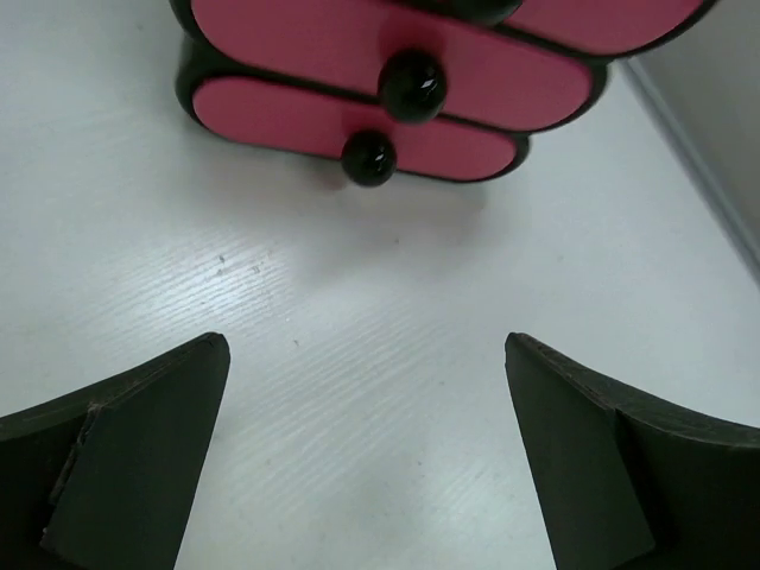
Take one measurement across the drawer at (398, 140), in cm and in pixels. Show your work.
Actual span ≈ 18.2 cm
Edges: (190, 98), (516, 165)
Span in pixels = sqrt((516 - 190)^2 + (165 - 98)^2) = 333 px
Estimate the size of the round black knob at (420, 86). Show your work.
Actual span ≈ 2.8 cm
Edges: (379, 86), (447, 86)
Span in pixels = 447 - 379 = 68 px
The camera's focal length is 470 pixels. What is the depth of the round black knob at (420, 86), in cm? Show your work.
Depth = focal length * actual span / span in pixels = 470 * 2.8 / 68 = 19.4 cm
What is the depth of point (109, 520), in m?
0.09
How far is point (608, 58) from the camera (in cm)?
19.1
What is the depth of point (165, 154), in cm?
25.1
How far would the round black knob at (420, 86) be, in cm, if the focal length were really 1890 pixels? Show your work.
Depth = focal length * actual span / span in pixels = 1890 * 2.8 / 68 = 77.8 cm
